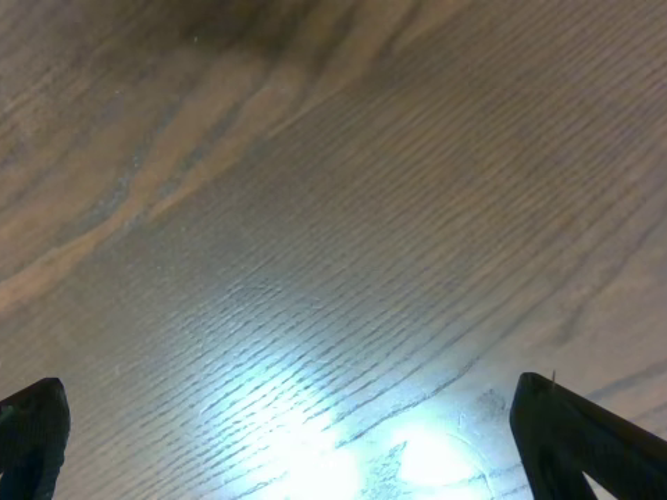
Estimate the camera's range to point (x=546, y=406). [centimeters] 8.8 centimeters
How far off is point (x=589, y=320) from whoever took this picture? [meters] 0.257 meters
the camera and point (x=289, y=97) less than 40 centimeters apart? Yes
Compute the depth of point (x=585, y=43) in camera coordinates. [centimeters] 23.5 centimeters
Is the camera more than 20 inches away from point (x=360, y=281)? No
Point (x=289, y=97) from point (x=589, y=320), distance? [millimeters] 199 millimeters
